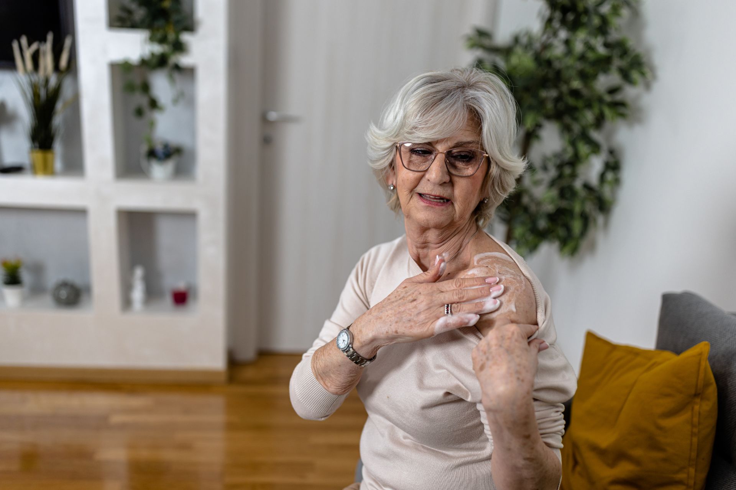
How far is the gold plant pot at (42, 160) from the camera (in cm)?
238.1
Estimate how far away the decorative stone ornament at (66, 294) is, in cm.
252.9
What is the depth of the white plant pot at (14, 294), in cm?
251.0
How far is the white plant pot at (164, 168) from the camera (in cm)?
246.1
